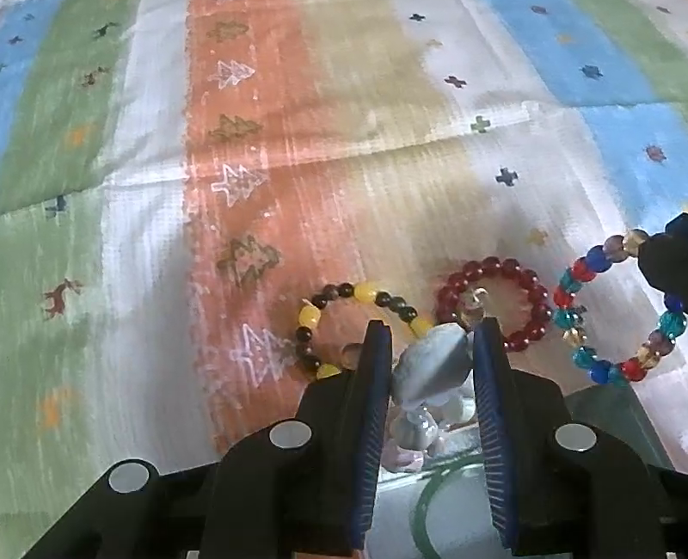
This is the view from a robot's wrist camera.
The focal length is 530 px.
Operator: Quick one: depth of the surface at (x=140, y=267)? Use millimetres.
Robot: 336 mm
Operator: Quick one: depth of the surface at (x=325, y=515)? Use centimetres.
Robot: 7.2 cm
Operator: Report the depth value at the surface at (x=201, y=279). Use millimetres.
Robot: 331 mm
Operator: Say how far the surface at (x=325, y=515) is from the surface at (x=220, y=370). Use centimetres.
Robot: 23.7 cm
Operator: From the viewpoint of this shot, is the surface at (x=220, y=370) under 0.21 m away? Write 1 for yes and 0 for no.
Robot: 0
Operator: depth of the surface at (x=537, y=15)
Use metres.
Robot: 0.482 m
